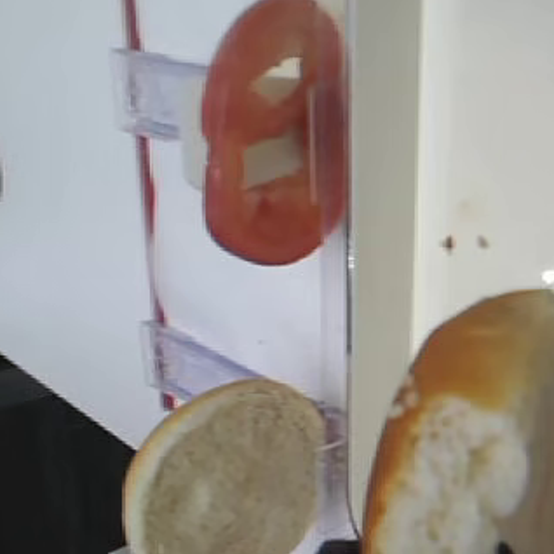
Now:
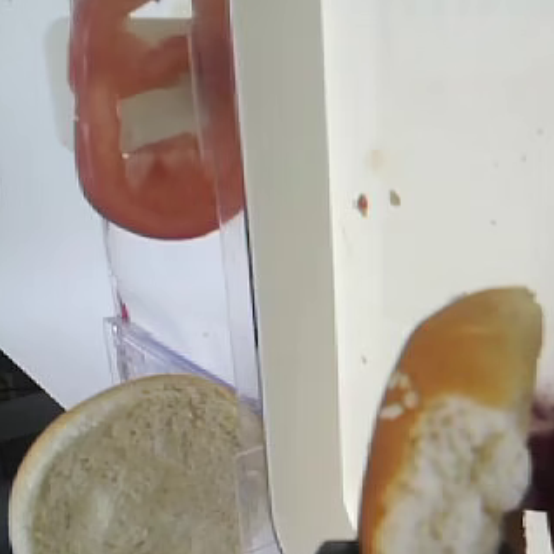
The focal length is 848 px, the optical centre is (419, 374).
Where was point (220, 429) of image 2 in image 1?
[295, 427]
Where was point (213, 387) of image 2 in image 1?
[290, 390]
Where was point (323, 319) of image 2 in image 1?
[402, 335]
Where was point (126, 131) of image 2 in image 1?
[245, 173]
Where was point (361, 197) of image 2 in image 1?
[448, 238]
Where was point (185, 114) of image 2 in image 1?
[291, 159]
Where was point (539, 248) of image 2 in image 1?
out of view
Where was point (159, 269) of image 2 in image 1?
[211, 279]
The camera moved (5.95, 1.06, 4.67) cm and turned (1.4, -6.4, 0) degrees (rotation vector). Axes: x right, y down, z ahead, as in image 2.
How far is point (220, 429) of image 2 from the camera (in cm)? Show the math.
In image 1: (295, 427)
Lens distortion: small
With the camera's turn undone = (295, 427) rotated by (-1.4, 6.4, 0) degrees = (390, 447)
Parallax in x = 390 - 220 = 170 px
Pixels from centre = 390 - 419 = -29 px
Depth = (focal length · move right - pixels from centre · move ahead) / parallax = (848 · 5.95 - (-29) · 4.67) / 170 = (5045.6 - (-135.43)) / 170 = 5181.03 / 170 = 30.5 cm
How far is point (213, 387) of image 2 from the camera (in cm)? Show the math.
In image 1: (290, 390)
Lens distortion: small
With the camera's turn undone = (290, 390) rotated by (-1.4, 6.4, 0) degrees = (386, 410)
Parallax in x = 386 - 213 = 173 px
Pixels from centre = 386 - 419 = -33 px
Depth = (focal length · move right - pixels from centre · move ahead) / parallax = (848 · 5.95 - (-33) · 4.67) / 173 = (5045.6 - (-154.11)) / 173 = 5199.71 / 173 = 30.1 cm
